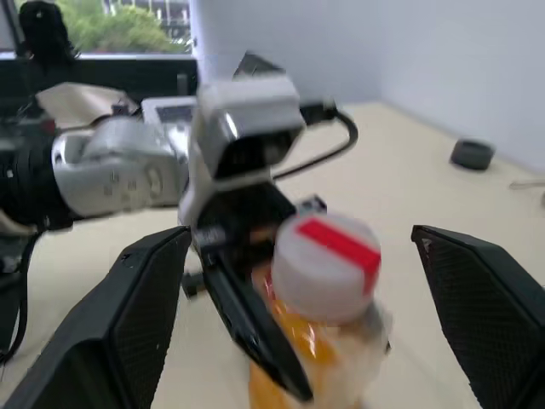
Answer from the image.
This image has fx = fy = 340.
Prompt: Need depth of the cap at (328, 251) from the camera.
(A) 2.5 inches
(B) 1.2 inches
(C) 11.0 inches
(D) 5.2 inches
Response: D

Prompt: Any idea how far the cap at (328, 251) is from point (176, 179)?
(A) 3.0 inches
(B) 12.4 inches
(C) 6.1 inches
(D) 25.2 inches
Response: C

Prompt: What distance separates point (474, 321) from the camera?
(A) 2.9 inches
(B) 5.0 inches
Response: A

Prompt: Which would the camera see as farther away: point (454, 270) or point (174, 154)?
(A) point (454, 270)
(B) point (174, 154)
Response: B

